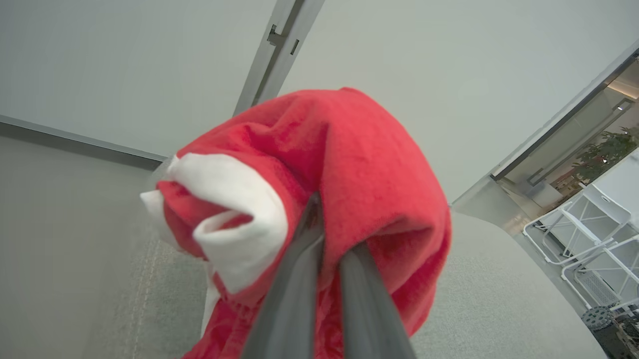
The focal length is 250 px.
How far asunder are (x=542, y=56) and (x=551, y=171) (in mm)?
4286

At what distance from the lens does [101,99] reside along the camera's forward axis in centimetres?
53.9

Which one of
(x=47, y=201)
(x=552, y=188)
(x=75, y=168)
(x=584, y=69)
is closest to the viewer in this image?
(x=47, y=201)

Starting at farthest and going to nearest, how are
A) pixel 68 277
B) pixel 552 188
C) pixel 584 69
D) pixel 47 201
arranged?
pixel 552 188
pixel 584 69
pixel 47 201
pixel 68 277

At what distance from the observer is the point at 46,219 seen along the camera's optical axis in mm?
472

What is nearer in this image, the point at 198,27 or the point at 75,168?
the point at 198,27

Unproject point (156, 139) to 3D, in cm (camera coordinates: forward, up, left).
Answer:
(63.7, 10.2, 42.7)

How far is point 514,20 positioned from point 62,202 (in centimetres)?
118.4

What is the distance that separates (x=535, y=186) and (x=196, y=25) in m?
5.110

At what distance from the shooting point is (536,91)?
82.2 centimetres

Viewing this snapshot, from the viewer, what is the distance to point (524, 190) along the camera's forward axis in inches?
157.79

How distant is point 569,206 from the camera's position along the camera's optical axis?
2.493 m

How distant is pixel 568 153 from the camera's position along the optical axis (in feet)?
11.886

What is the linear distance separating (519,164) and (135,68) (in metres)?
5.176

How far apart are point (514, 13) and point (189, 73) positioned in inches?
32.77

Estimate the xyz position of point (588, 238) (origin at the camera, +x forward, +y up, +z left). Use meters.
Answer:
(2.297, -0.598, -2.669)

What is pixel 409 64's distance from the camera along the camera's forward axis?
2.151 feet

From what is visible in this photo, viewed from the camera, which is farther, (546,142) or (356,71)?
(546,142)

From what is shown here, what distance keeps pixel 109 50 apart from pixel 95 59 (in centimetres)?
3.7

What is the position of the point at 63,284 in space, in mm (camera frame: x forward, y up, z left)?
(421, -193, 463)

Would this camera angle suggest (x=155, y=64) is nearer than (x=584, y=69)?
Yes

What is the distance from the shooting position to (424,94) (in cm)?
73.1

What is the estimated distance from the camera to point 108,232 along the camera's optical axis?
520 mm
